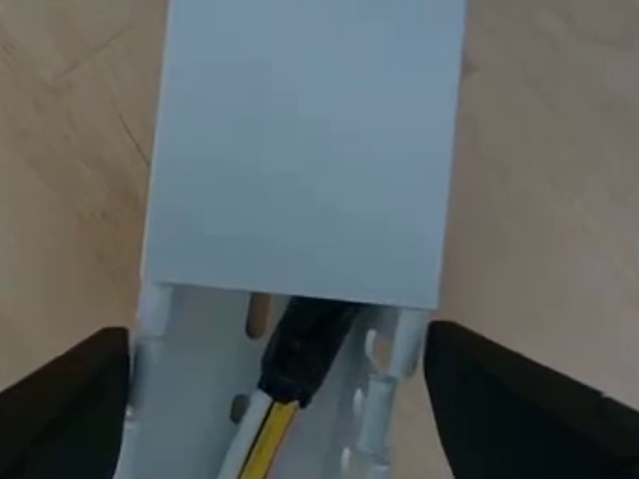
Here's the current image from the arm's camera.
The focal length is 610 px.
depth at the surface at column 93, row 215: 141 millimeters
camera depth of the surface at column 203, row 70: 90 millimeters
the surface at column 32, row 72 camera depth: 137 millimeters
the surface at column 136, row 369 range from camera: 97 millimeters
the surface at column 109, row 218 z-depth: 142 millimeters
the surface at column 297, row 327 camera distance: 116 millimeters
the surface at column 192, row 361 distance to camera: 119 millimeters
